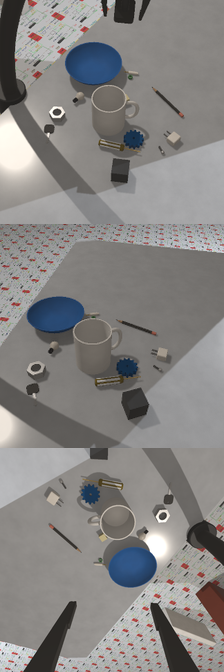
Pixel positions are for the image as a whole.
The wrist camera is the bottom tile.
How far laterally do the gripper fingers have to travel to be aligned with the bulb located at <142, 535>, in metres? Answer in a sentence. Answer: To be in line with the bulb located at <142, 535>, the fingertips should slide 0.091 m to the right.
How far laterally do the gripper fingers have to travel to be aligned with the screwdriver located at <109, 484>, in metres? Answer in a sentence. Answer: To be in line with the screwdriver located at <109, 484>, the fingertips should slide 0.017 m to the left.
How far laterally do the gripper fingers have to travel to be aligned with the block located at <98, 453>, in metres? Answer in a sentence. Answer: To be in line with the block located at <98, 453>, the fingertips should slide 0.039 m to the left.
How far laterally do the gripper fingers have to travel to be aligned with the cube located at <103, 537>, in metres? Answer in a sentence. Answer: To be in line with the cube located at <103, 537>, the fingertips should slide 0.038 m to the left.
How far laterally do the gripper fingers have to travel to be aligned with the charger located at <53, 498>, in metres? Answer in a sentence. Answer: To be in line with the charger located at <53, 498>, the fingertips should slide 0.173 m to the left.
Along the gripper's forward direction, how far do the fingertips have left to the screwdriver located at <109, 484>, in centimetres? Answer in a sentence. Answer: The along-axis distance from the fingertips to the screwdriver located at <109, 484> works out to 37.9 cm.
